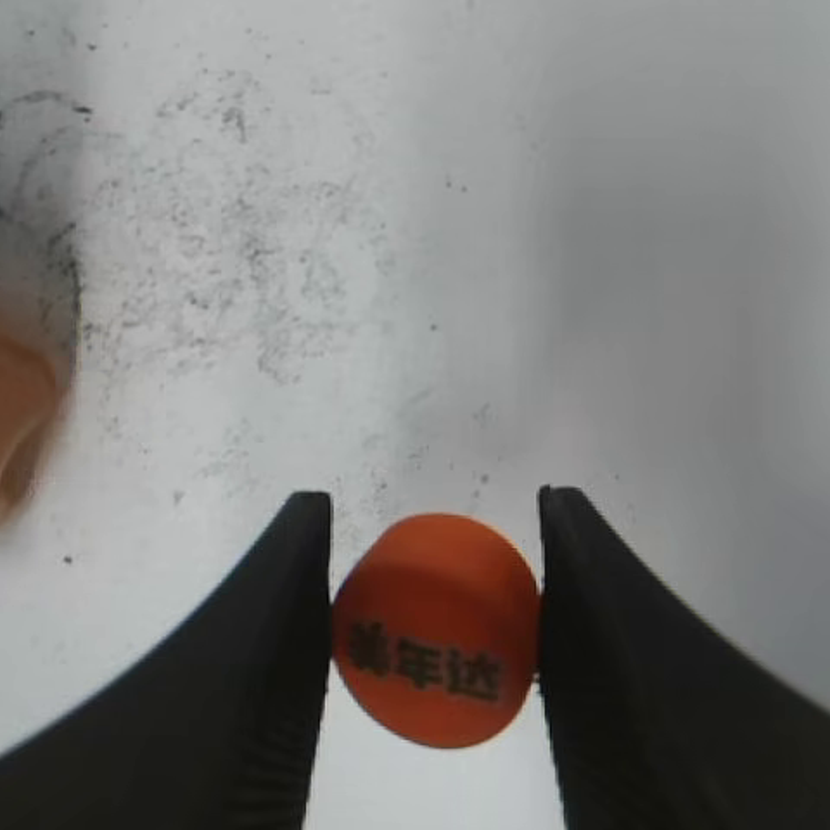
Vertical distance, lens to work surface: 171 millimetres.
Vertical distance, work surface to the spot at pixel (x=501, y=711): 70 millimetres.
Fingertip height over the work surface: 53 millimetres.
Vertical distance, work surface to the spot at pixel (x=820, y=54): 0 millimetres.
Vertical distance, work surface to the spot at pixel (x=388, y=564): 67 millimetres.
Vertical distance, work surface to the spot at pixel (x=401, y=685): 68 millimetres.
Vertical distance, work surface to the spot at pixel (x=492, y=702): 71 millimetres.
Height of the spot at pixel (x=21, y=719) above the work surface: 0 millimetres.
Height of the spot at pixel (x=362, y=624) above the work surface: 67 millimetres.
